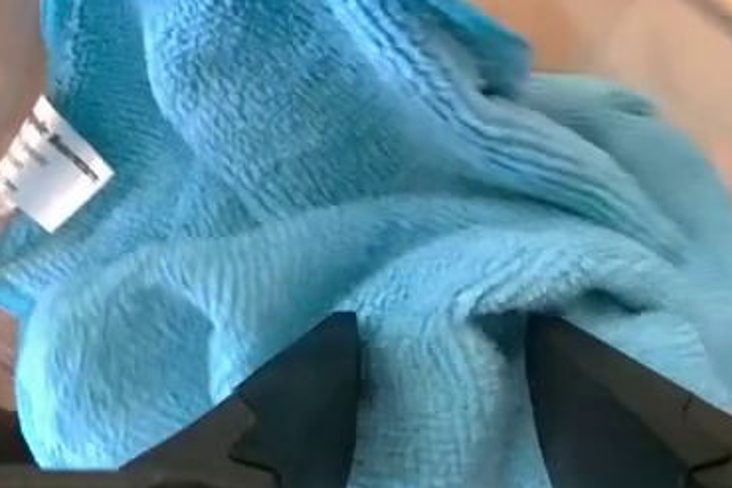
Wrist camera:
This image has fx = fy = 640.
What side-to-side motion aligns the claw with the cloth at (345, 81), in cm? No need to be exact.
left: 2 centimetres
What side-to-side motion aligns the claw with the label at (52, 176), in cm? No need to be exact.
left: 9 centimetres
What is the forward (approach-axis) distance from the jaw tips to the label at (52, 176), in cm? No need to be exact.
about 4 centimetres
